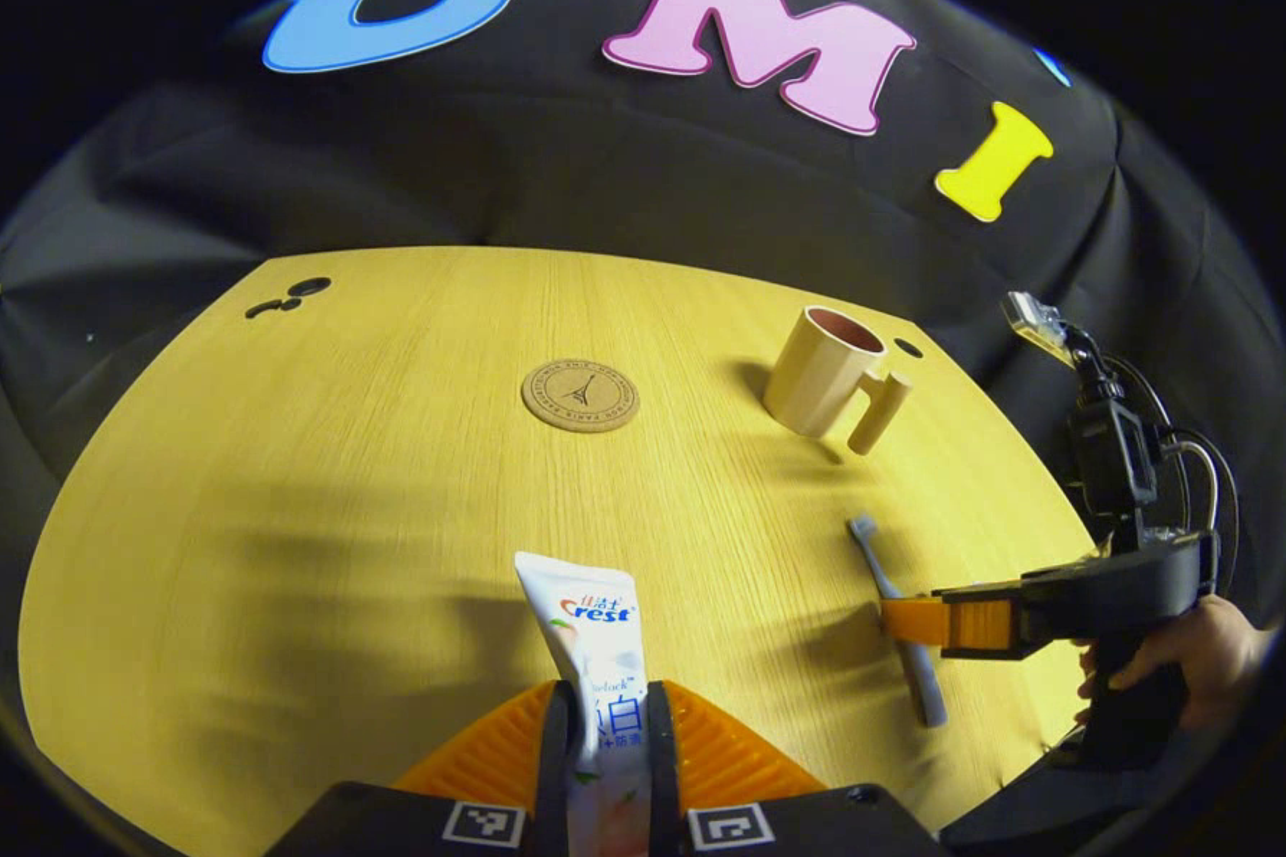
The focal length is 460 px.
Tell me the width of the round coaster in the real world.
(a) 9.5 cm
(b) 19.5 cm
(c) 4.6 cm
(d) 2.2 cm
a
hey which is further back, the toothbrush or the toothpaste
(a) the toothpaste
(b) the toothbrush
b
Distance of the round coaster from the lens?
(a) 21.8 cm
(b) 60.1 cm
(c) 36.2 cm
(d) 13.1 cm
c
